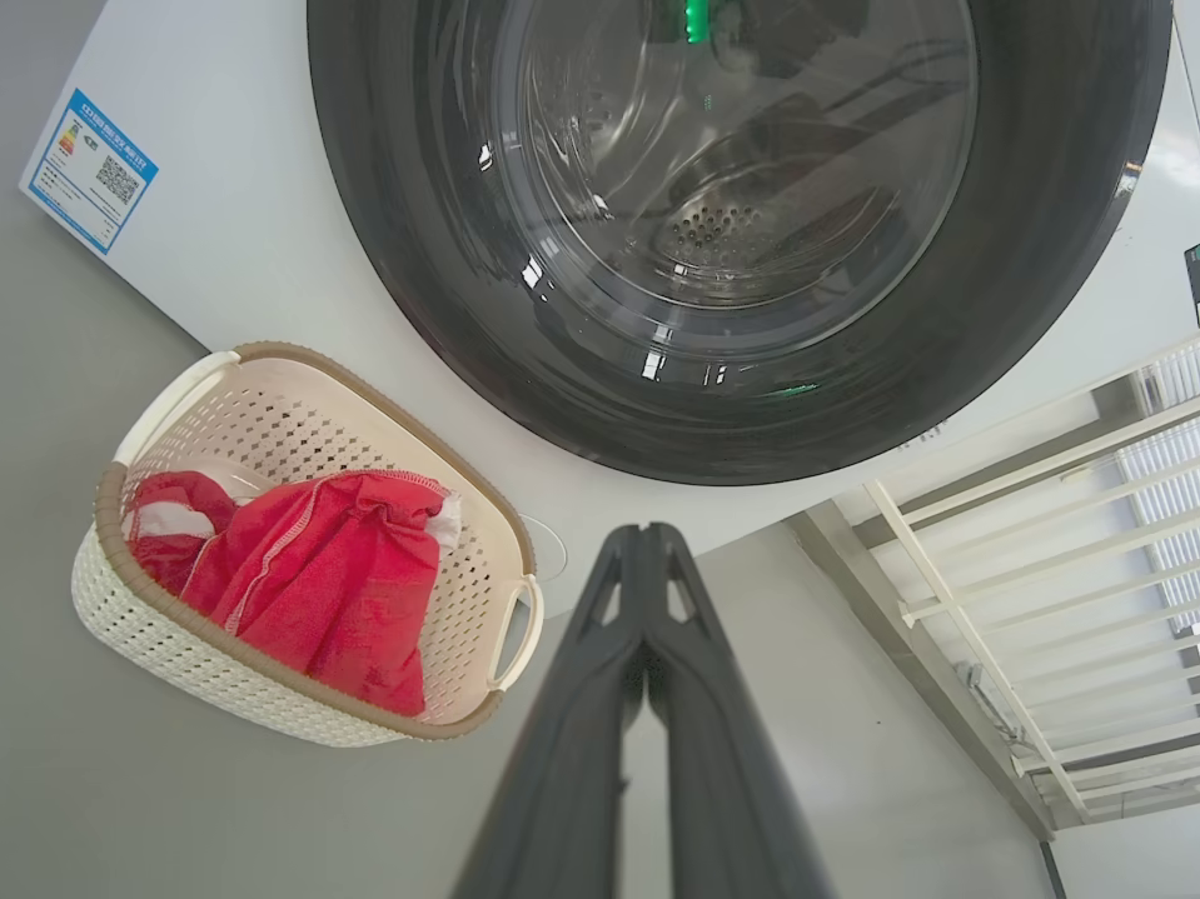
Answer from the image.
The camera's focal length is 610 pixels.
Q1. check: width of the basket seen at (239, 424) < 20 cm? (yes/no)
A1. no

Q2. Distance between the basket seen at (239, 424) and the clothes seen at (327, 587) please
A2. roughly 169 mm

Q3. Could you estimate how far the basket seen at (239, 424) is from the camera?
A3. roughly 464 mm

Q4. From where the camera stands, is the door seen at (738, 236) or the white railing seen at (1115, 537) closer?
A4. the door

